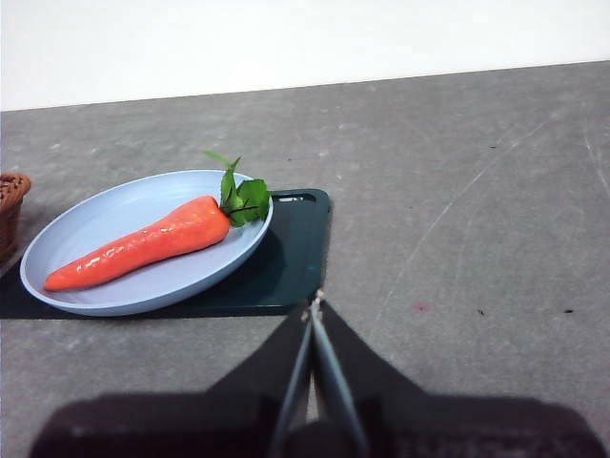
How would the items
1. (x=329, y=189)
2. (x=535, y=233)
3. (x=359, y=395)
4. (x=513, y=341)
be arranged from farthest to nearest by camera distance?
1. (x=329, y=189)
2. (x=535, y=233)
3. (x=513, y=341)
4. (x=359, y=395)

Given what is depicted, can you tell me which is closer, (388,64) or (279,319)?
(279,319)

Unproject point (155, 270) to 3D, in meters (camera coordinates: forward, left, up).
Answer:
(0.340, 0.124, -0.034)

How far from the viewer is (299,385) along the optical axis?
96mm

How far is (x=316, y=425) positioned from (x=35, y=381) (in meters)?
0.263

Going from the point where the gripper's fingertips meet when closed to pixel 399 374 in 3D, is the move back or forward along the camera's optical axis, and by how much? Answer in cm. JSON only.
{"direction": "back", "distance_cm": 3.6}

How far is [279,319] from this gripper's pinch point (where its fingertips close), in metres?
0.176

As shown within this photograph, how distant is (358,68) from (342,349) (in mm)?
688

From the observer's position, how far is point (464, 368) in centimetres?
24.4

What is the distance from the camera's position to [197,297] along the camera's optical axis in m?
0.312

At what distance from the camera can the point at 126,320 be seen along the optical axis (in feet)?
1.023

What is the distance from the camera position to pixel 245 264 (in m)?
0.340

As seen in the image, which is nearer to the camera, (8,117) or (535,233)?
(535,233)

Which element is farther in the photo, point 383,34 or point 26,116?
point 26,116

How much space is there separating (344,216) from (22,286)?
10.76 inches

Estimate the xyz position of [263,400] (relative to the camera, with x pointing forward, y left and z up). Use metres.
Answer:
(0.061, 0.007, -0.025)

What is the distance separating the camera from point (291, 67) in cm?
73.0

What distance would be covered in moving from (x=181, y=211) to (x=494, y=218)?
0.256 meters

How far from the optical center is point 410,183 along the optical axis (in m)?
0.423

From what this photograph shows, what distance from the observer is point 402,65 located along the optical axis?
2.309 ft

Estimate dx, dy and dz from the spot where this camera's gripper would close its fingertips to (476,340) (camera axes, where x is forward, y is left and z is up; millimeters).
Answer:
(136, -97, -38)

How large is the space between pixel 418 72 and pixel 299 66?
7.77 inches

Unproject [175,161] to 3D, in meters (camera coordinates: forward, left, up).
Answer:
(0.541, 0.172, 0.083)

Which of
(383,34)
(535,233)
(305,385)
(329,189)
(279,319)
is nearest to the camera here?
(305,385)

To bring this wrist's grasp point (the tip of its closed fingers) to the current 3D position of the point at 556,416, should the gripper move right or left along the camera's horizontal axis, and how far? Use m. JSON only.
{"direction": "right", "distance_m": 0.030}

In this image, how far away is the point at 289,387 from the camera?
0.082 metres

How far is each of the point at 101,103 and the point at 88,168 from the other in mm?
314
